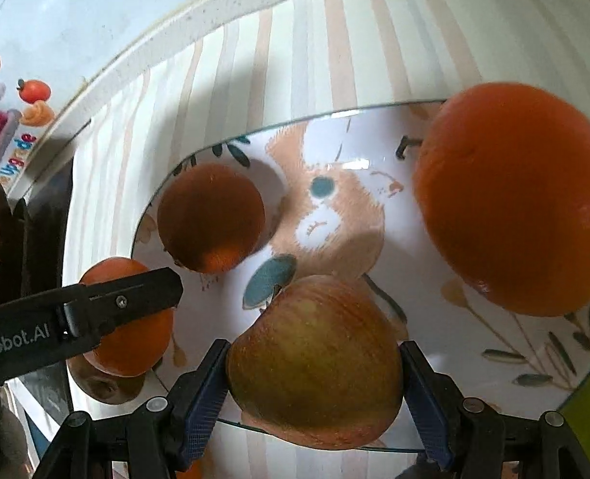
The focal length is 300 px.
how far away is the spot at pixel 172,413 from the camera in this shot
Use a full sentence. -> In camera coordinates, the spot at pixel 172,413 has a depth of 67 millimeters.
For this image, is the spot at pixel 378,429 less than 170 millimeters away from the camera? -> yes
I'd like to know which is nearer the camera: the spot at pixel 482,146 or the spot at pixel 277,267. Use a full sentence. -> Of the spot at pixel 277,267 and the spot at pixel 482,146, the one nearer the lens is the spot at pixel 482,146.
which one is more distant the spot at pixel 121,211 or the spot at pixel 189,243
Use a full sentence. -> Ranking the spot at pixel 121,211 and the spot at pixel 189,243 by depth, the farther comes out as the spot at pixel 121,211.
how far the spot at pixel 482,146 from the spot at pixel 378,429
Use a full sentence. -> The vector from the spot at pixel 482,146 to the spot at pixel 378,429 has a length of 92 millimeters.
